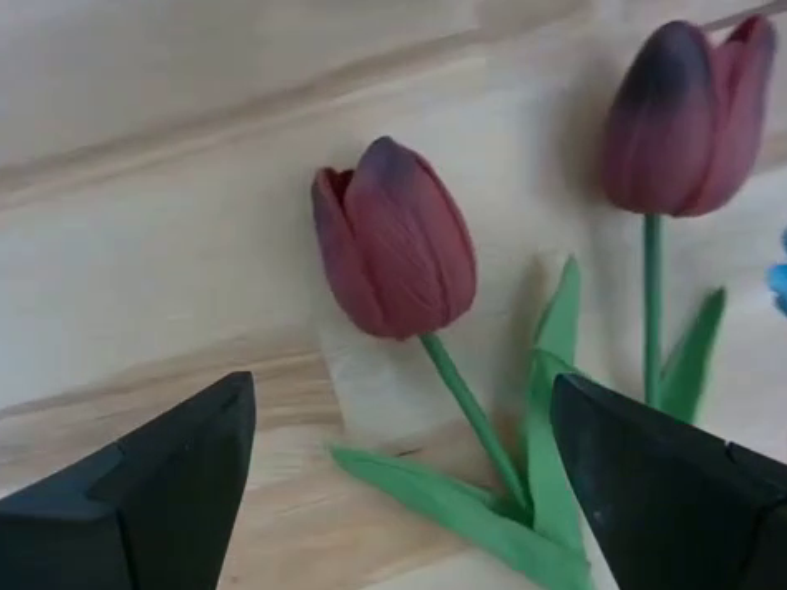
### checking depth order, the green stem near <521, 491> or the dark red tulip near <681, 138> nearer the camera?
the dark red tulip

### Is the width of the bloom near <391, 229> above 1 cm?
yes

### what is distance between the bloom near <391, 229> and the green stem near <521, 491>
9.3 cm

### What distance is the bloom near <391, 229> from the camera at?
11.6 cm

